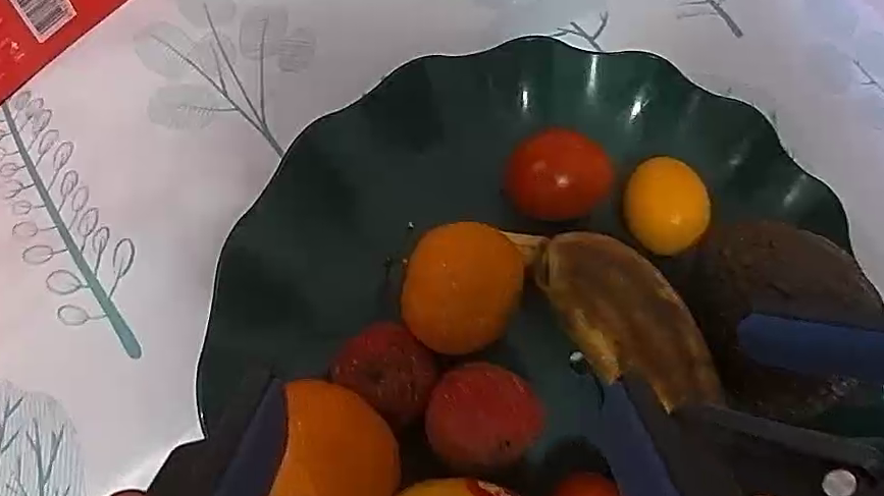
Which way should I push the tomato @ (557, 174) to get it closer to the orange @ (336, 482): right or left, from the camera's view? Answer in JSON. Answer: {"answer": "left"}
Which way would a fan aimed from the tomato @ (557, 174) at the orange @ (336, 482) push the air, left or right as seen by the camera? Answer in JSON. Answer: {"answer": "left"}
